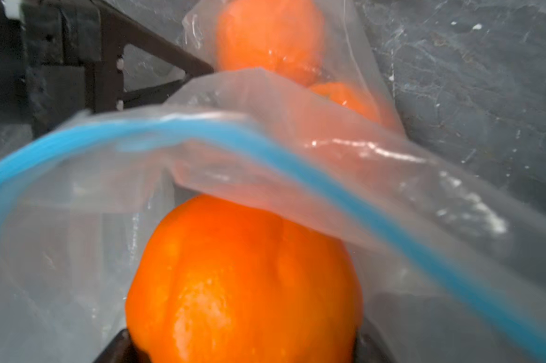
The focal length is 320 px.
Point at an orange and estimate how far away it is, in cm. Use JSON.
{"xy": [245, 303], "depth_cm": 7.6}
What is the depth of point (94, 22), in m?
0.14
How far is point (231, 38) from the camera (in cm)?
19.4
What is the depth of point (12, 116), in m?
0.14
